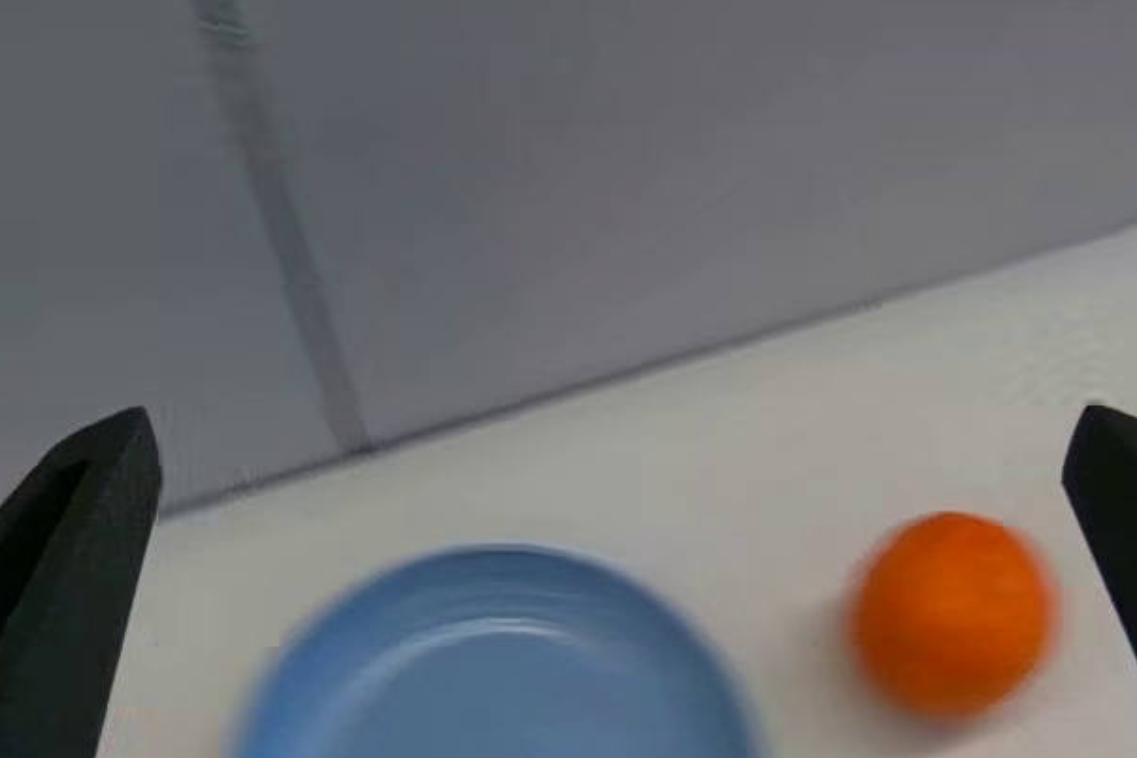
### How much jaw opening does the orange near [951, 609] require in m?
about 0.074 m

